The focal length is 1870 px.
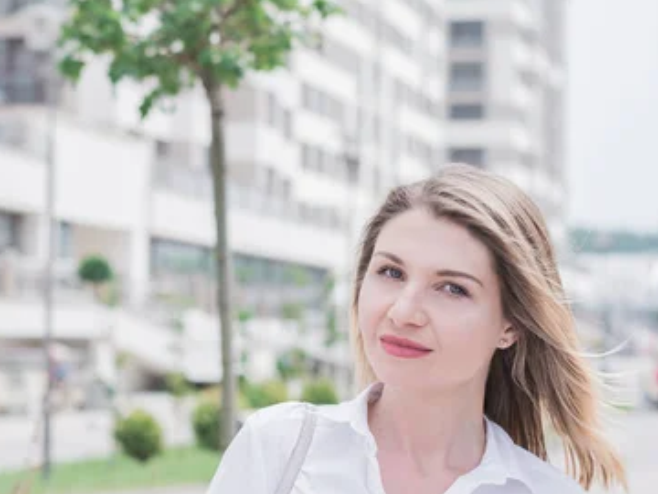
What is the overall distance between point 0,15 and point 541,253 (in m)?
49.9

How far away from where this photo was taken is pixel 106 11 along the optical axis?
1849 cm

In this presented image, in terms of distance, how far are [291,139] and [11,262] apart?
80.7ft

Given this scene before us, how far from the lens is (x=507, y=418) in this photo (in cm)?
354

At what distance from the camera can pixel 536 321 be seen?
3.32m

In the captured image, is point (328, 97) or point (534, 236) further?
point (328, 97)

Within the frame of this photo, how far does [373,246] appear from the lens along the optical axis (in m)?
3.36

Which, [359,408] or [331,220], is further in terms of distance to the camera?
[331,220]

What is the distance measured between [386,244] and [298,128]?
2533 inches

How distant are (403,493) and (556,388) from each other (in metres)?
0.50

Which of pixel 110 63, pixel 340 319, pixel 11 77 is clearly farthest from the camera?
pixel 11 77

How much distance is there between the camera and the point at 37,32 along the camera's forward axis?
842 inches

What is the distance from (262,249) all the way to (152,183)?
1021 centimetres

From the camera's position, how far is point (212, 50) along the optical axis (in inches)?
709

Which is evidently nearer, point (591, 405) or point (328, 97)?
point (591, 405)

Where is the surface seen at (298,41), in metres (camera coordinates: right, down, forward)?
(-0.30, -2.05, 18.61)

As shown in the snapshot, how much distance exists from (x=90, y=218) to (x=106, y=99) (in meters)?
3.68

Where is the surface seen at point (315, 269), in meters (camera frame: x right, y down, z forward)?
(-0.51, 0.85, 69.58)

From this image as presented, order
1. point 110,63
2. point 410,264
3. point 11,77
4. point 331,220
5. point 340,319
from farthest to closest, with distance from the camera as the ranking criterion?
point 331,220 > point 11,77 > point 340,319 > point 110,63 > point 410,264

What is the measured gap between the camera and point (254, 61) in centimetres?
1844

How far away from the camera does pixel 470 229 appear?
317cm

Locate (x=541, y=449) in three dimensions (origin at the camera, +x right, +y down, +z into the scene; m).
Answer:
(0.41, 0.39, 3.57)

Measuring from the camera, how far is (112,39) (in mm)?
18304
